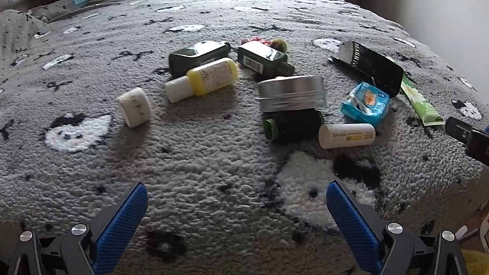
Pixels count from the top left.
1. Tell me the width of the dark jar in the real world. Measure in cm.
2.7
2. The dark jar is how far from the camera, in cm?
18.3
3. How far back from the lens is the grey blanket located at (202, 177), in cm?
15.9
